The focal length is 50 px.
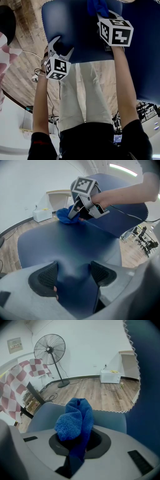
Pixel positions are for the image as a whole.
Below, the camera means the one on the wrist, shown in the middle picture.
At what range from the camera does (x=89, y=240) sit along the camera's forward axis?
0.180 metres

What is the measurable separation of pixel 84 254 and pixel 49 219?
1.414 m

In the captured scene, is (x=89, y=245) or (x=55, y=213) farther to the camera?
(x=55, y=213)

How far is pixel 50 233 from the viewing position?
151 millimetres

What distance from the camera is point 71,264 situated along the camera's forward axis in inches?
4.03

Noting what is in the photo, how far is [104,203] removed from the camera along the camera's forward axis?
13.6cm

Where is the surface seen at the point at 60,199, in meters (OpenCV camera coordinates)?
(-0.697, -1.534, 1.356)

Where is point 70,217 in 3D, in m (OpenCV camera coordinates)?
(-0.043, -0.107, 0.204)

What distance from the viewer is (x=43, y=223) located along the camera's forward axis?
90.3cm

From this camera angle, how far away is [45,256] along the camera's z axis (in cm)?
9.4

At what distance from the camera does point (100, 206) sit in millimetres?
144

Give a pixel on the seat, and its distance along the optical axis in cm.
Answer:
[68,244], 14.1 cm

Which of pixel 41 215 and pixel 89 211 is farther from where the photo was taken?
pixel 41 215

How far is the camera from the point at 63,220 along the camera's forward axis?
212 mm

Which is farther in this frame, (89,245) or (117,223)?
(117,223)

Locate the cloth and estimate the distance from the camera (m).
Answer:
[66, 217], 0.214 m

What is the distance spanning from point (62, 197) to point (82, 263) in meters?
2.205

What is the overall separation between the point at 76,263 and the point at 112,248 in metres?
0.174

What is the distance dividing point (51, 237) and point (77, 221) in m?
0.147
